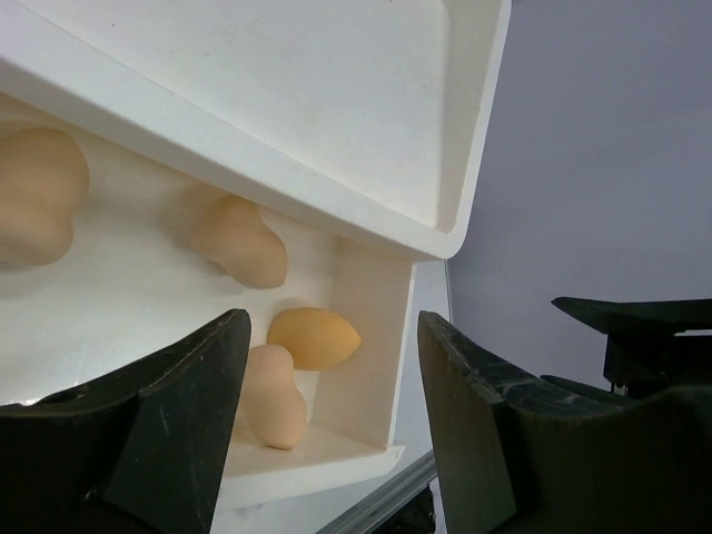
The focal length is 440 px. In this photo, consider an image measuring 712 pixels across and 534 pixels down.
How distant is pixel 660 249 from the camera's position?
60.3 cm

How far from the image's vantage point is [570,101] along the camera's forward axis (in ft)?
2.170

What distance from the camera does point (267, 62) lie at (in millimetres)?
180

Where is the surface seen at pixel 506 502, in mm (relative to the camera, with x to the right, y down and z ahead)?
(25, 37, 69)

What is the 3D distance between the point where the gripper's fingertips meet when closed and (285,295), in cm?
13.7

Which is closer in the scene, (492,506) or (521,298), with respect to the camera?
(492,506)

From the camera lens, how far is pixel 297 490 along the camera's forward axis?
20.6 centimetres

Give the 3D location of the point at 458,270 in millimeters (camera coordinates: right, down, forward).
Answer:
(205, -1, 806)

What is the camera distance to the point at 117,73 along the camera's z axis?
126mm

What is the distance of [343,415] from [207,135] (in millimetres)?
198

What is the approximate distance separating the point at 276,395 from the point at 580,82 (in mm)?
669

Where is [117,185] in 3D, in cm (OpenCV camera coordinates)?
(-11.0, -4.1, 20.8)

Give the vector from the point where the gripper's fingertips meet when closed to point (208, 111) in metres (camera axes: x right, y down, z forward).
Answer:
(-0.045, -0.074, 0.007)

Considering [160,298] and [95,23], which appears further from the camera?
[160,298]

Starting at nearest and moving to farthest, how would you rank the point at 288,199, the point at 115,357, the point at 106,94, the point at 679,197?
the point at 106,94 → the point at 288,199 → the point at 115,357 → the point at 679,197

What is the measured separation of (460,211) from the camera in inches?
10.65

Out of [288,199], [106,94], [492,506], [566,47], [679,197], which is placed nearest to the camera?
[492,506]

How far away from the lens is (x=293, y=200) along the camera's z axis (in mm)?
180

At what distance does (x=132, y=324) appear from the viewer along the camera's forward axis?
0.213m

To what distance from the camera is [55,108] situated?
0.414ft

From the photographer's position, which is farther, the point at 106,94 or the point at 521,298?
the point at 521,298

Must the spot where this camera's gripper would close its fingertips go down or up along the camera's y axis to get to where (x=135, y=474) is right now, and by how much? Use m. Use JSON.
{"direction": "down", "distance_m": 0.018}

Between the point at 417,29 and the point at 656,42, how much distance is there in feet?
1.692

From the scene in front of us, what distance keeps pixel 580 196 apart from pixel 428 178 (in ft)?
1.639

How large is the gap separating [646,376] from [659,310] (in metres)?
0.053

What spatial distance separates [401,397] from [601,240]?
0.380 metres

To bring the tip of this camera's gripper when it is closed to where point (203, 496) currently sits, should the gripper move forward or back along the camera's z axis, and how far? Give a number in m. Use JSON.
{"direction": "back", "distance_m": 0.042}
